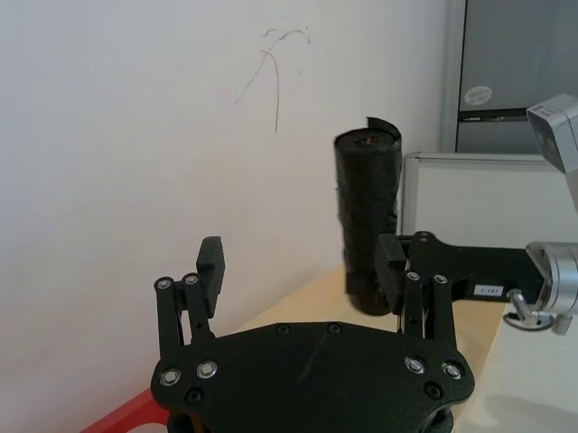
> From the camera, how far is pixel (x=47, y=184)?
30.4 cm
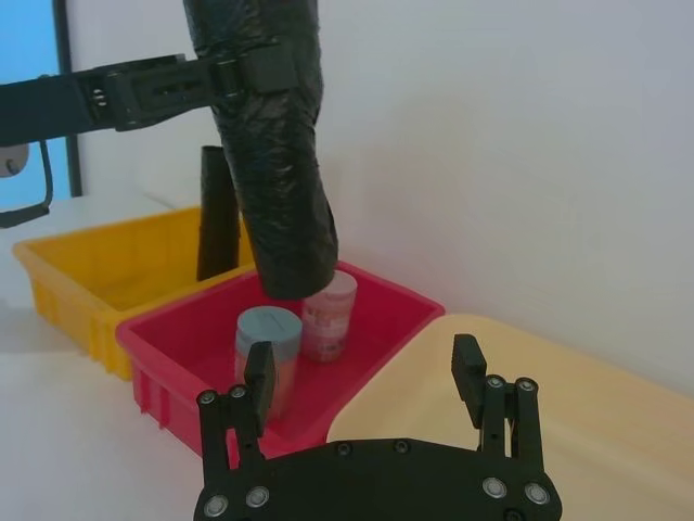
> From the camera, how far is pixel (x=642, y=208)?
35.7 cm
